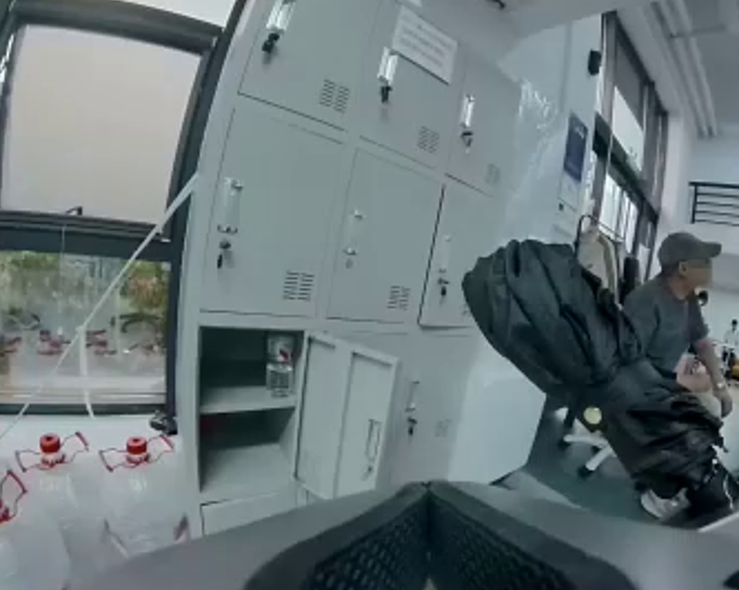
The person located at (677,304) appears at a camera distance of 1169mm.
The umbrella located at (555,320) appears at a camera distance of 194mm.
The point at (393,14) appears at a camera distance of 795mm.
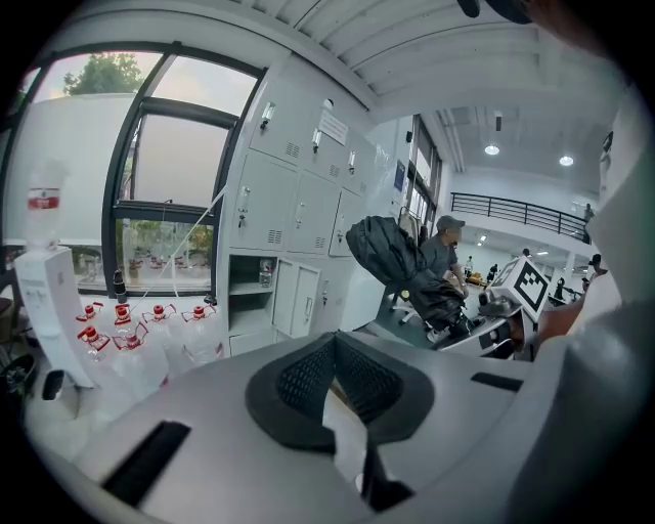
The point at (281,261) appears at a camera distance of 811mm.
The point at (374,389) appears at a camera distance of 64mm.
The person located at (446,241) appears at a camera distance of 1379mm.
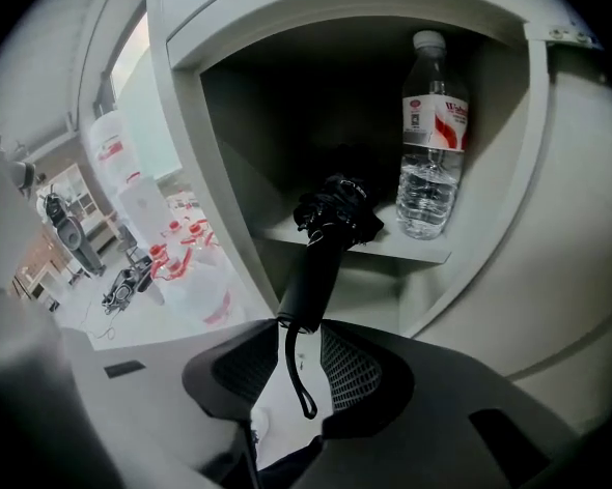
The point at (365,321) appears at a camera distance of 322mm.
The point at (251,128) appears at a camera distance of 209mm.
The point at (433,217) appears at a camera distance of 153mm.
